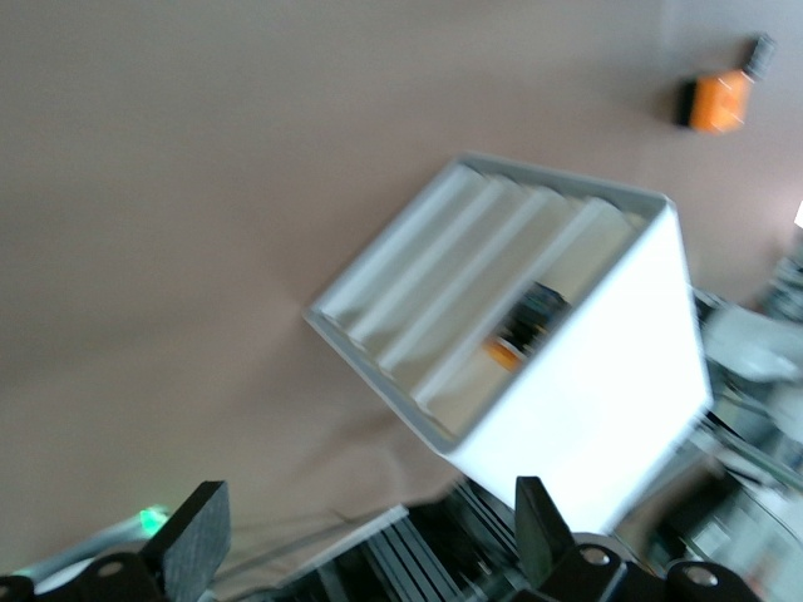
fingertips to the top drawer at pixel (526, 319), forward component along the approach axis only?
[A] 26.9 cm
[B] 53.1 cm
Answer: A
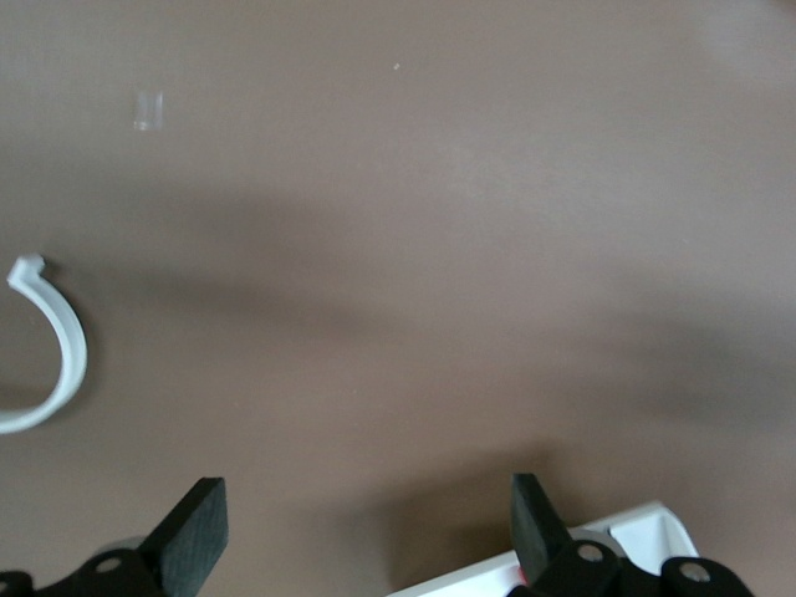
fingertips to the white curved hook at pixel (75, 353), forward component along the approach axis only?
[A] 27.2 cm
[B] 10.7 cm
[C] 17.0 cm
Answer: A
